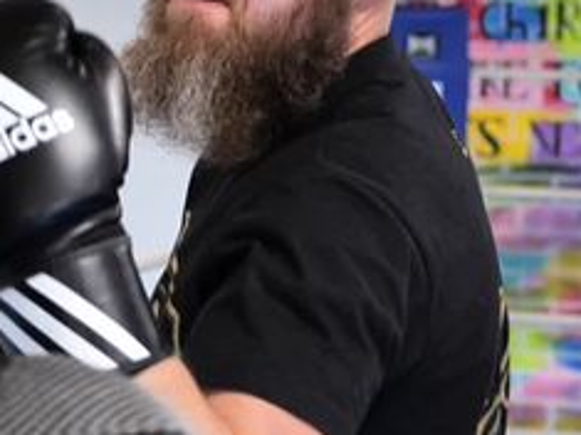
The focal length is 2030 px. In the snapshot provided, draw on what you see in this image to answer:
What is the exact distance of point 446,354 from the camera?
1212 mm

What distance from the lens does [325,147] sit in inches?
47.7

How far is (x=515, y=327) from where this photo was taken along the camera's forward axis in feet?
11.9

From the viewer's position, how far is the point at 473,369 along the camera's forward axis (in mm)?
1244

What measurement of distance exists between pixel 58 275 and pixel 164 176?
2518 mm

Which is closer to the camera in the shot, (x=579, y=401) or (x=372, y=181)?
(x=372, y=181)

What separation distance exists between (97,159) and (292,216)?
0.39ft

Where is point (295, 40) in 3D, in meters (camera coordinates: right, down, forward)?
(0.00, -0.12, 1.32)

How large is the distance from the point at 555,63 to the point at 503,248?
13.6 inches

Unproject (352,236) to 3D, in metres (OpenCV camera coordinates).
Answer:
(0.03, 0.01, 1.12)

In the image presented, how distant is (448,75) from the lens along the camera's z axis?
3.59 m

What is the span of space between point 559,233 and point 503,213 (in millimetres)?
108

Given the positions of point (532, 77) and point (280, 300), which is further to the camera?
point (532, 77)

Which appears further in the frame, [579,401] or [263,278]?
[579,401]

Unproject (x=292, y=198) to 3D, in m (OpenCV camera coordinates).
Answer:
(0.00, -0.01, 1.14)

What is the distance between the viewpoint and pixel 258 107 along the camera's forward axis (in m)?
1.30

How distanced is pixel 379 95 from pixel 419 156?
0.08m

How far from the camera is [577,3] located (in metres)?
3.51

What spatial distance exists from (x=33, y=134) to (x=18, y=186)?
0.03m

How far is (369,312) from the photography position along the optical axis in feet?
3.62

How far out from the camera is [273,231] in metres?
1.12
